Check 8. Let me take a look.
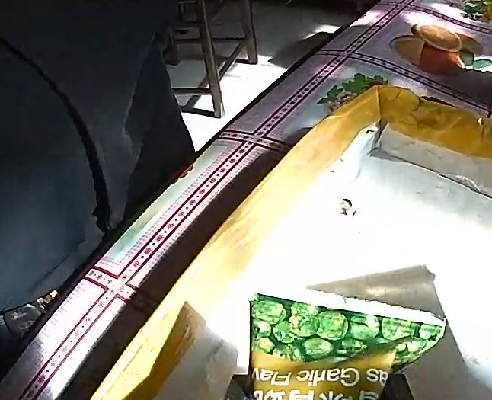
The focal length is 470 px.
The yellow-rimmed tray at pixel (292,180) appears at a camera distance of 8.1 inches.
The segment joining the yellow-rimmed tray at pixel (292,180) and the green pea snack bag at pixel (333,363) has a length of 4.4 inches.
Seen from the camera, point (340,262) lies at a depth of 8.7 inches.
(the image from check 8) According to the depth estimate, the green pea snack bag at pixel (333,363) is 4.1 inches from the camera.
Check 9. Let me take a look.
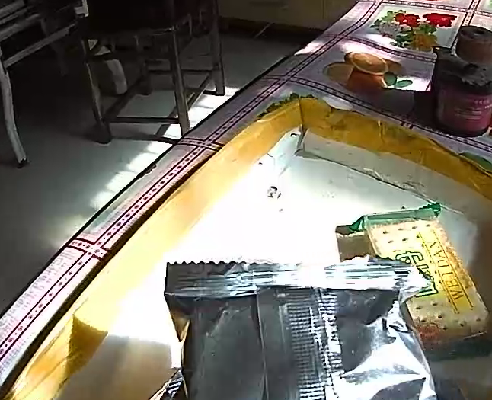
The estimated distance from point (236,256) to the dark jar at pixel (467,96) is 8.9 inches.
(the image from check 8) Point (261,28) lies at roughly 79.7 inches from the camera.
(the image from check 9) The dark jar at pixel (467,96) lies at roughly 13.4 inches from the camera.
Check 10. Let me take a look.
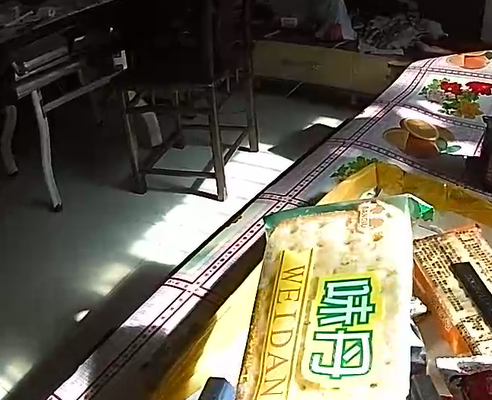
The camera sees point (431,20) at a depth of 88.7 inches.
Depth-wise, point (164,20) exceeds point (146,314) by 56.9 inches.
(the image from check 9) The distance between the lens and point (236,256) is 11.0 inches.
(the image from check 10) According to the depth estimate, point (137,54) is 71.9 inches from the camera.
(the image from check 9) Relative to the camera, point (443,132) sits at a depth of 14.6 inches.
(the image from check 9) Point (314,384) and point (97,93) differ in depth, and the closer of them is point (314,384).
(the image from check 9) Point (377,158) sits 12.4 inches from the camera.
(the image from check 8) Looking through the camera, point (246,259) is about 7.7 inches away.
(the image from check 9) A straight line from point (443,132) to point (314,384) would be 12.9 inches long.
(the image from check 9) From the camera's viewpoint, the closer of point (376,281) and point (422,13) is point (376,281).
